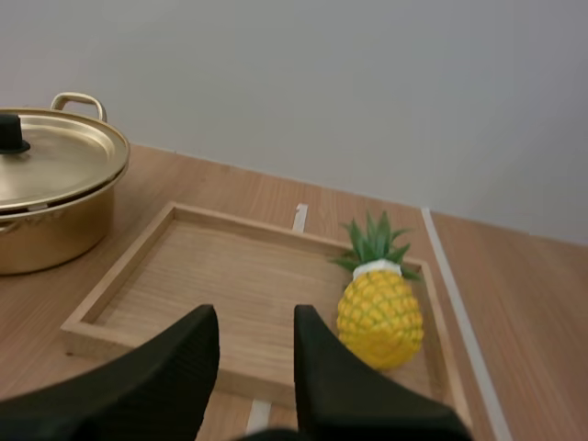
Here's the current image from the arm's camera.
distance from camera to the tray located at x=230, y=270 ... 31.2 cm
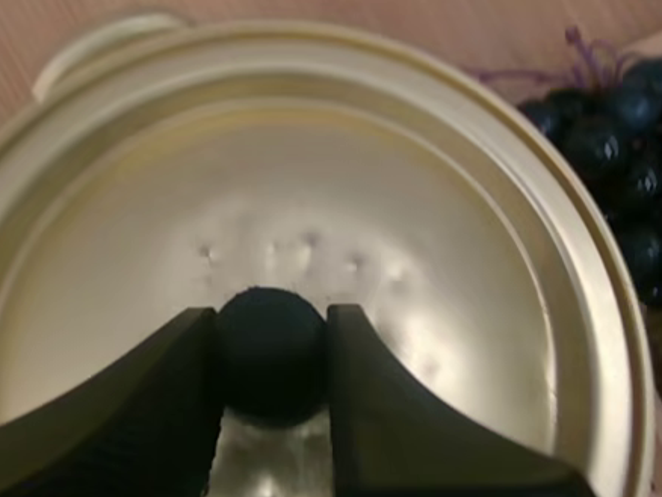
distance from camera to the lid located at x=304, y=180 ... 16.0 cm
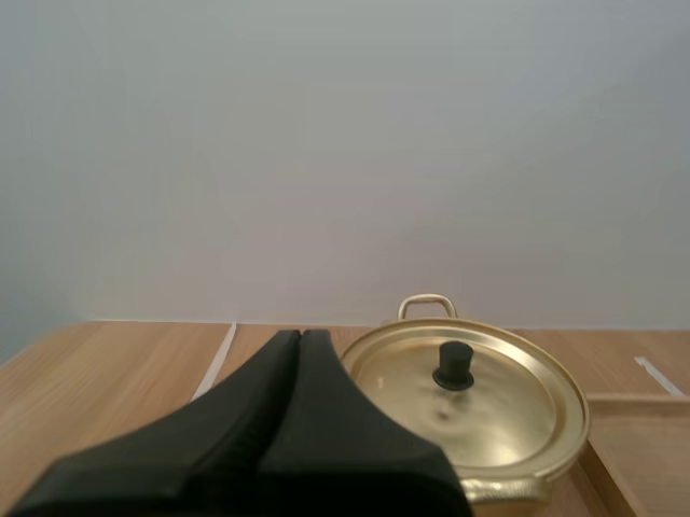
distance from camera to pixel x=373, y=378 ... 30.4 cm
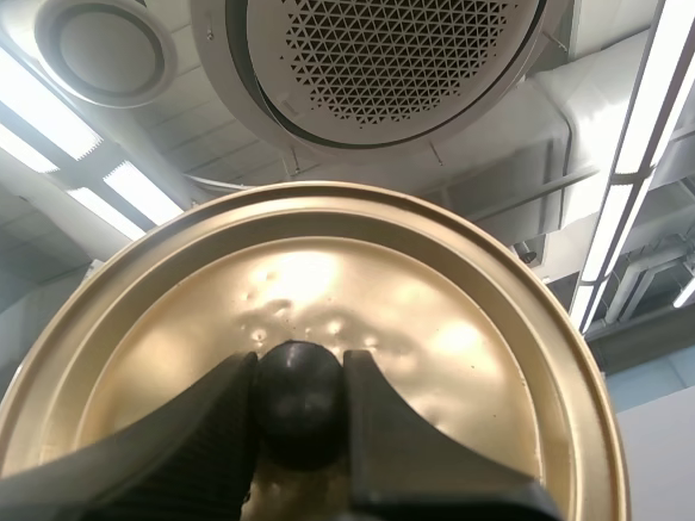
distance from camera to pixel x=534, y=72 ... 211.2 cm
